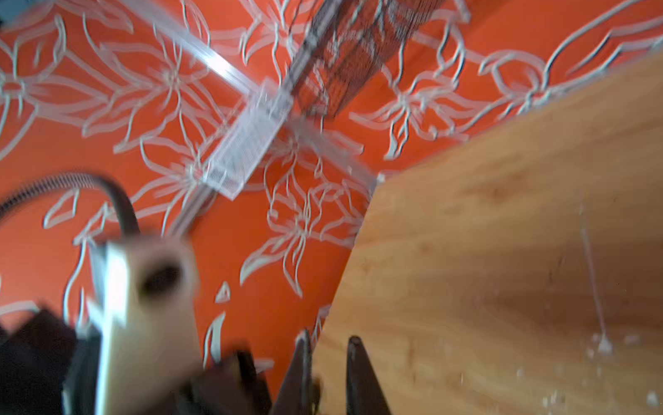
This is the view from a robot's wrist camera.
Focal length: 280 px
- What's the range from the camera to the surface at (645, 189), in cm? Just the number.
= 30.2
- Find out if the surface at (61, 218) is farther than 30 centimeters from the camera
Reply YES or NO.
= YES
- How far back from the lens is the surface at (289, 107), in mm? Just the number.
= 702
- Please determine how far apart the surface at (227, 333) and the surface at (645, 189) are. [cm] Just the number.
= 75.4
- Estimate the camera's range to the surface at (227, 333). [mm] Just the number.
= 678
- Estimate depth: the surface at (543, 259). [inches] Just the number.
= 14.0
